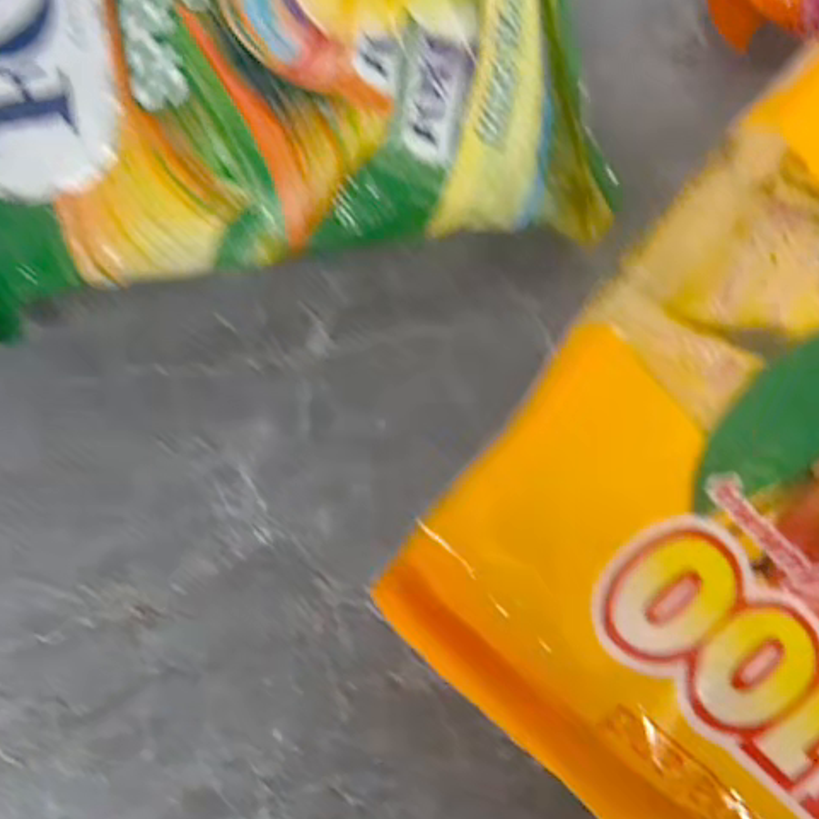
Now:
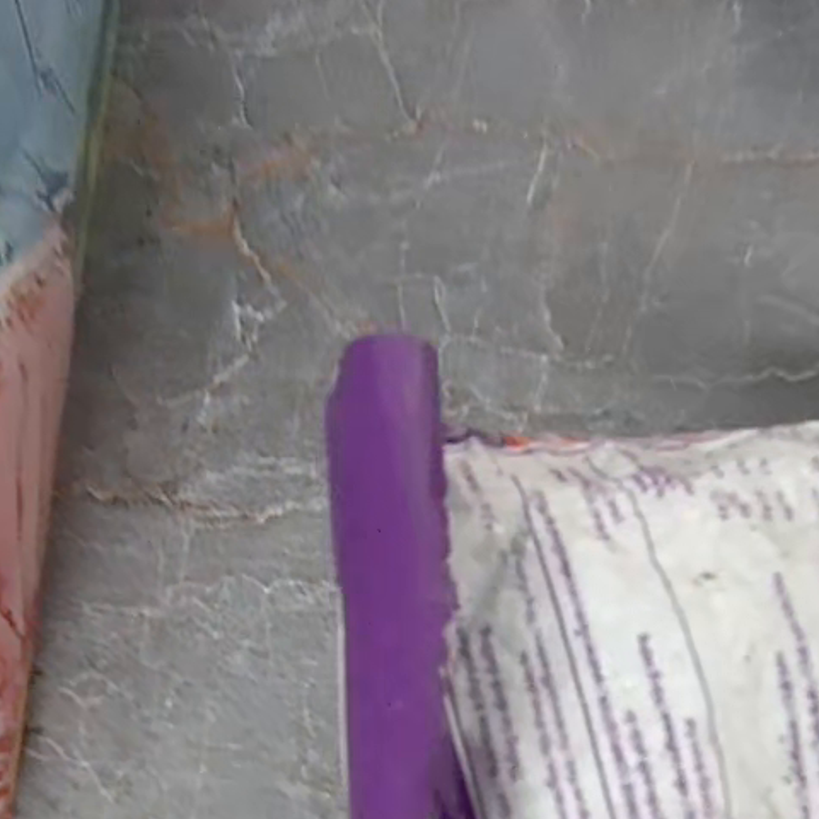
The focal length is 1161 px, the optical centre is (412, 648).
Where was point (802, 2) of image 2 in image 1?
[17, 351]
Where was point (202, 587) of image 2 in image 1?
out of view
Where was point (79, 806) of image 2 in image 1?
out of view
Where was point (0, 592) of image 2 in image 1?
out of view
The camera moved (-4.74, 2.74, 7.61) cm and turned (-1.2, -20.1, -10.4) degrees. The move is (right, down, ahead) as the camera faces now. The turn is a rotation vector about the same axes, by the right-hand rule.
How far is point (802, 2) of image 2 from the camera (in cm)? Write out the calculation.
In image 1: (17, 351)
Lens distortion: small, but non-square pixels can throw off triangulation
Depth ≈ 19.5 cm
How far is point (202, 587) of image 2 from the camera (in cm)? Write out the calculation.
In image 1: out of view, so can't triangulate
Depth ≈ 20.3 cm
